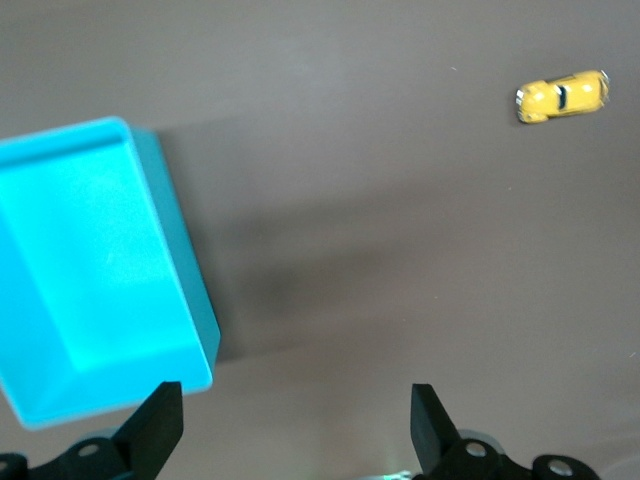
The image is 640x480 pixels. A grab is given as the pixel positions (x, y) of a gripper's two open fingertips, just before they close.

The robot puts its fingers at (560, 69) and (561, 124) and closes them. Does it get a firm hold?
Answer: Yes

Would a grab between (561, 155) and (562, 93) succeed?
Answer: No

